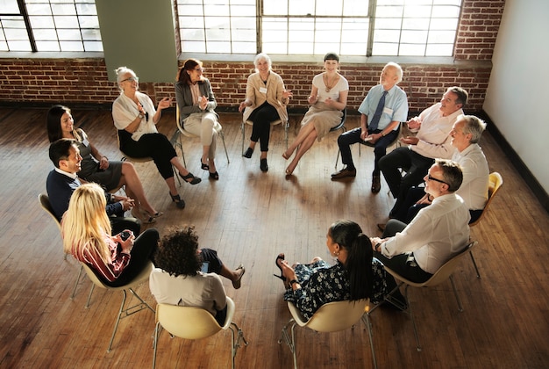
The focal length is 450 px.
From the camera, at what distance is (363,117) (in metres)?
5.21

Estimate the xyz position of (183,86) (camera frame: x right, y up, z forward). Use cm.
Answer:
(-103, 111, 513)

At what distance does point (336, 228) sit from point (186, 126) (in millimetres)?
3076

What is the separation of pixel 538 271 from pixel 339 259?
2244 mm

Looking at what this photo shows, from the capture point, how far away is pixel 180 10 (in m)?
6.71

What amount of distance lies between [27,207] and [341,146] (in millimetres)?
3514

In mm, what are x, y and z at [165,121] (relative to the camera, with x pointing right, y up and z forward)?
(-1650, 948, 6824)

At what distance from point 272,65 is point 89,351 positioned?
4744mm

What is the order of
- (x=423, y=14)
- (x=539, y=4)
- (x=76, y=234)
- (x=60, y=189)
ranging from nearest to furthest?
(x=76, y=234) < (x=60, y=189) < (x=539, y=4) < (x=423, y=14)

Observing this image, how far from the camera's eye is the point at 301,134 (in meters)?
5.43

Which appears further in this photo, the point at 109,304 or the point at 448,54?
the point at 448,54

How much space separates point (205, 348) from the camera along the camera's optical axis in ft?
10.7

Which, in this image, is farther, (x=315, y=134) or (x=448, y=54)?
(x=448, y=54)

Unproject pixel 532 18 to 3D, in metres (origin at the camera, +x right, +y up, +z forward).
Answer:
(3.09, 1.99, 5.40)

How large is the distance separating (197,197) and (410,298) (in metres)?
2.50

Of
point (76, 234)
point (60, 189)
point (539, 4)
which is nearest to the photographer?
point (76, 234)

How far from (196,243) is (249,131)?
4028 millimetres

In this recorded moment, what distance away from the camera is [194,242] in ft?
8.89

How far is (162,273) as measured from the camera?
271 cm

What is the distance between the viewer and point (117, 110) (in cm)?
460

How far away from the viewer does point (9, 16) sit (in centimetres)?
698

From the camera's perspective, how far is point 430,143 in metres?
4.51

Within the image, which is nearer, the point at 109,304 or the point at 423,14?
the point at 109,304
